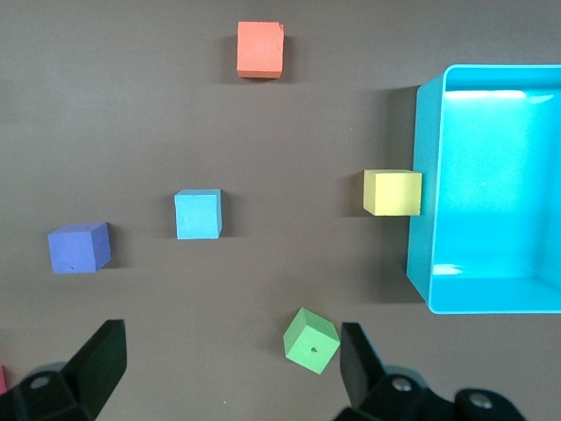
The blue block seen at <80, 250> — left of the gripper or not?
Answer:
Yes
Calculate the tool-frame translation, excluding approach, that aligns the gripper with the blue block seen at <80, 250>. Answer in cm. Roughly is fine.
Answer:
The gripper should go 24 centimetres left and 6 centimetres down.
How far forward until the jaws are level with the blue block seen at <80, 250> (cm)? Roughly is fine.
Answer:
About 35 centimetres along the axis.
